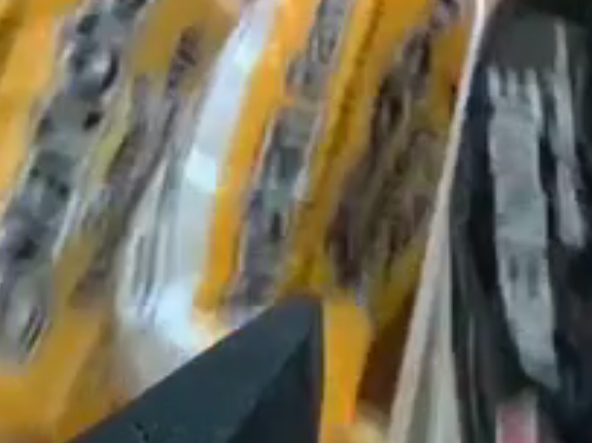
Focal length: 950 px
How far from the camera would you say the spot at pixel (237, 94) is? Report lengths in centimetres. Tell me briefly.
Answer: I'd say 19 cm.
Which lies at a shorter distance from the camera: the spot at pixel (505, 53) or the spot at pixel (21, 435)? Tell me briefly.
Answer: The closer one is the spot at pixel (505, 53).
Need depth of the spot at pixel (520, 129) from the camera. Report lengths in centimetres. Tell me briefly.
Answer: Looks like 16 cm.
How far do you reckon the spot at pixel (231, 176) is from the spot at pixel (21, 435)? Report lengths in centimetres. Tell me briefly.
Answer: They're about 7 cm apart.
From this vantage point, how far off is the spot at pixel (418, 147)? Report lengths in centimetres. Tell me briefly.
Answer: It's 20 cm away.
